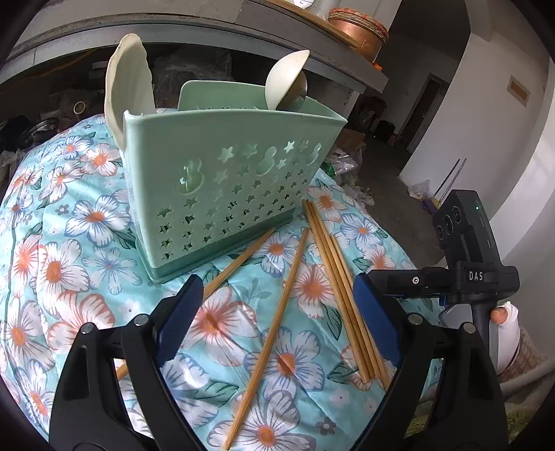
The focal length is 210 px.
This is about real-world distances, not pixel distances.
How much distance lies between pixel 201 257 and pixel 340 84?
66.2cm

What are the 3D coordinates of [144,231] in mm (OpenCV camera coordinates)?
(-84, 7, 114)

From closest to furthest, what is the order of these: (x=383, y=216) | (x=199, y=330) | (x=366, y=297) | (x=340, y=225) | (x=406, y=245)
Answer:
(x=366, y=297) → (x=199, y=330) → (x=340, y=225) → (x=406, y=245) → (x=383, y=216)

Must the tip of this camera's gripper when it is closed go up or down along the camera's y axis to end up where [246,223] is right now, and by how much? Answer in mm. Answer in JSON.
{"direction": "up", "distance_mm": 32}

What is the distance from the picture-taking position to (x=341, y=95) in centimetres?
60.1

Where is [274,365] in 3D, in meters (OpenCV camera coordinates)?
(-0.003, 0.111, 0.136)

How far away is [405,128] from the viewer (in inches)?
140.58

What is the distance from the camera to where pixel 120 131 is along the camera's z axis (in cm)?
7.5

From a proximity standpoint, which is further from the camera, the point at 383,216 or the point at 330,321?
the point at 383,216

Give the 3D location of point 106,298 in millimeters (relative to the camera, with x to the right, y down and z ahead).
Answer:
(-132, 59, 115)

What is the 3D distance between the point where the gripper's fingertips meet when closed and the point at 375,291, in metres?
0.062

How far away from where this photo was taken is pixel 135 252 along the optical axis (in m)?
0.165

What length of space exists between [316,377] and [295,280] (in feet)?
0.317

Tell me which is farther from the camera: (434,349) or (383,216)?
(383,216)

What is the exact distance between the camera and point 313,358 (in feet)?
0.488

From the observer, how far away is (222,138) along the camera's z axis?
0.105 meters

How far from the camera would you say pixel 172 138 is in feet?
0.271

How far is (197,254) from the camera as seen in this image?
17.5cm

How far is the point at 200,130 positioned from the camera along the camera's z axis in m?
0.091

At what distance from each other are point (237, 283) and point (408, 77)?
489.8cm

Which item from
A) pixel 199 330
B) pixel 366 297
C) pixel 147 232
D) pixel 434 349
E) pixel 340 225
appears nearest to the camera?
pixel 434 349

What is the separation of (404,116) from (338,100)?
13.227 feet

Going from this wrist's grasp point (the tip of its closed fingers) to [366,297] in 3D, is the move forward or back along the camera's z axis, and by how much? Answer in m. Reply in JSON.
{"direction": "back", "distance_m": 0.037}

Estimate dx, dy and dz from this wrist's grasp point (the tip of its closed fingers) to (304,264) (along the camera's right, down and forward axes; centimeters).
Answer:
(2.8, 1.1, 9.2)

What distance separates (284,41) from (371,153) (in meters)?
2.783

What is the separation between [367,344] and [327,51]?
57.7cm

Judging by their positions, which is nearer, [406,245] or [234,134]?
[234,134]
